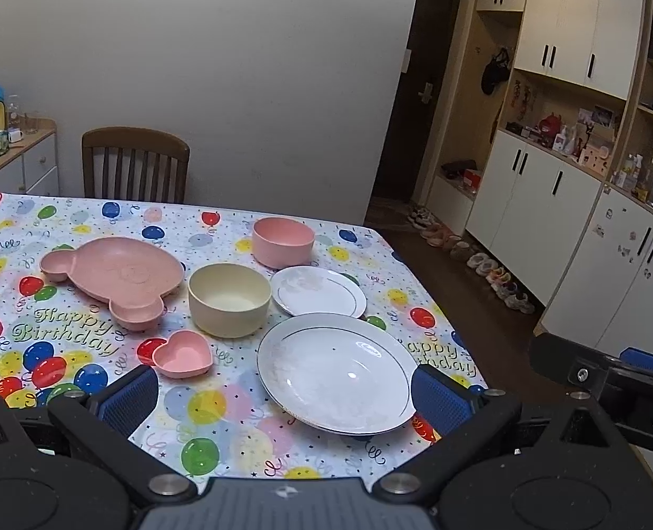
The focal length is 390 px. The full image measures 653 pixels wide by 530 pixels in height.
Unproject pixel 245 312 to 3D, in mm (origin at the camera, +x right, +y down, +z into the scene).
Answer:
(-96, 57, 461)

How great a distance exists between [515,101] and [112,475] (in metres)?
2.92

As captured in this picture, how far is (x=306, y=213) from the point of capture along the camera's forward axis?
1578 millimetres

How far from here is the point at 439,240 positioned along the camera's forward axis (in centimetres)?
282.1

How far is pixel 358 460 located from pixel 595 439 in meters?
0.34

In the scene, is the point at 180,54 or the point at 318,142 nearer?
the point at 180,54

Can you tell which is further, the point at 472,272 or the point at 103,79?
the point at 472,272

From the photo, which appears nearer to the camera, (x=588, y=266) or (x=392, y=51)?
(x=392, y=51)

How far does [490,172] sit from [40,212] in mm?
2602

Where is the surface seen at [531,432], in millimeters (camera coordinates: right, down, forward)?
(53, 42, 84)

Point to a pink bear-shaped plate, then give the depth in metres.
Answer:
[116,275], 0.539 metres

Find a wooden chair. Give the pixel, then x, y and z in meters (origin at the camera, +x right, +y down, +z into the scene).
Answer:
[136,166], at (-0.682, -0.365, 1.280)

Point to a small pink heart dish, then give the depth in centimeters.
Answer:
[183, 360], 43.4 centimeters

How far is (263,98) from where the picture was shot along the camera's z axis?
4.269 feet

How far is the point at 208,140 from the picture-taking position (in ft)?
4.37

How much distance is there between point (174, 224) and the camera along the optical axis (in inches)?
28.09

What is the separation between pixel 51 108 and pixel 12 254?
93.1cm

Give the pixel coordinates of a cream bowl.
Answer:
[229, 299]

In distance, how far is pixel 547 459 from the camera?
0.06m

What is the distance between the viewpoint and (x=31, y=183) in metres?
0.98

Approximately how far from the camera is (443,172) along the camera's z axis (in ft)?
10.26

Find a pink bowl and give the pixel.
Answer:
[283, 242]

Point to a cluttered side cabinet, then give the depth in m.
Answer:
(21, 155), 0.884 m
